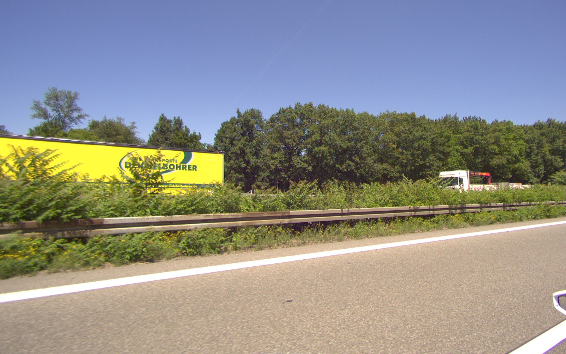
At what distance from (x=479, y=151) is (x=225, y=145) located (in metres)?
63.5

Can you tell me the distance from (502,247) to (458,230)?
7.13 feet

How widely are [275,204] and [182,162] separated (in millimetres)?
12461

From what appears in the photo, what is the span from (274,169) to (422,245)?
58335 mm

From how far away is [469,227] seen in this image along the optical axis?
9615 mm

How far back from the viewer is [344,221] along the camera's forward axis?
8070 mm

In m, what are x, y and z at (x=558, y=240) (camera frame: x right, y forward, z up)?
(7.24, 7.69, -1.56)

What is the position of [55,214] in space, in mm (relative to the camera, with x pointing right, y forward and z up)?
(-4053, 5129, -609)

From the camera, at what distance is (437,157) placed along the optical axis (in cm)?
6170

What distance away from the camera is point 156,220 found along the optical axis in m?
5.86

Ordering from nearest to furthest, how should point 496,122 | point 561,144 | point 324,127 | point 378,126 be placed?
point 324,127 → point 378,126 → point 496,122 → point 561,144

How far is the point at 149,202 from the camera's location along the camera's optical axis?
20.0ft

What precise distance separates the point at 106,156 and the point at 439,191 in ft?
54.4

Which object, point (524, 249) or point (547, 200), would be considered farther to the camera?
point (547, 200)

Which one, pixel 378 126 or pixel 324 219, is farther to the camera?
pixel 378 126

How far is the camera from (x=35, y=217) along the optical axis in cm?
488

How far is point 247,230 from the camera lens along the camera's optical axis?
6.93m

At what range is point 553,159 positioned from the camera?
2967 inches

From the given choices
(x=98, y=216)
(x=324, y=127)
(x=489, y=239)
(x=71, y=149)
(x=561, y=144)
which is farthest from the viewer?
(x=561, y=144)

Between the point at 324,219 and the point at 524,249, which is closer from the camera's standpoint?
the point at 524,249

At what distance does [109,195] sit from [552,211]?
18.8 m

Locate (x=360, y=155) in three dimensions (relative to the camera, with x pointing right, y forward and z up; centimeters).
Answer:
(1564, 6031, 470)

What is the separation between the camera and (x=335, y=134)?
56.8 metres
